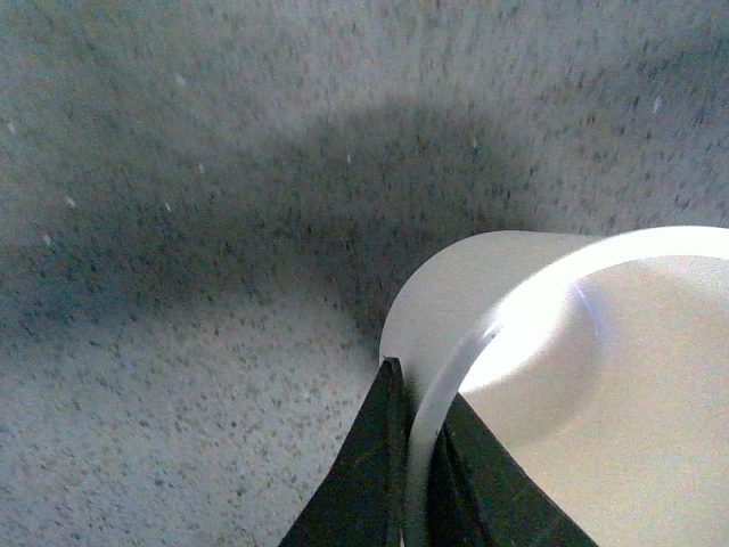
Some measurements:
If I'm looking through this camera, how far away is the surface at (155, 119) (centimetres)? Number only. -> 18.4
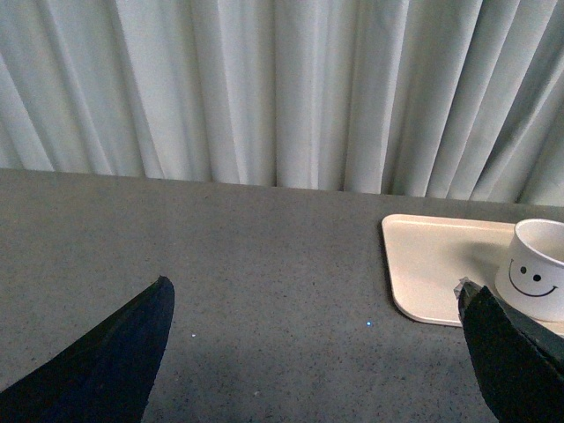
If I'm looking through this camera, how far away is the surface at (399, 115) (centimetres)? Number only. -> 60.7
